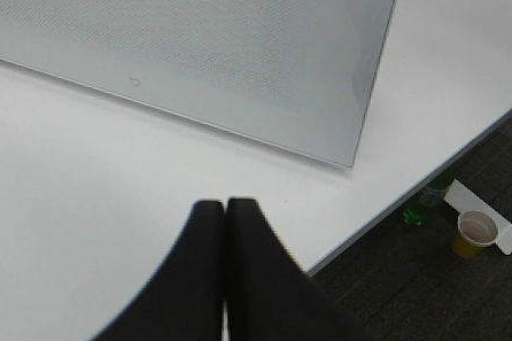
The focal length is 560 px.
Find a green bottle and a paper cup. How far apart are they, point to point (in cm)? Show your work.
Green bottle: at (420, 209), depth ≈ 119.8 cm
Paper cup: at (475, 234), depth ≈ 115.4 cm
Offset in the image plane ≈ 10.3 cm
Depth offset = 119.8 - 115.4 = 4.4 cm
Distance = √(offset in the image plane² + depth offset²) = √(10.3² + 4.4²) = 11.2 cm
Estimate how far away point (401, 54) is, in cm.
50.4
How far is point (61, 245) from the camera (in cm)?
39.0
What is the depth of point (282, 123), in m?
0.40
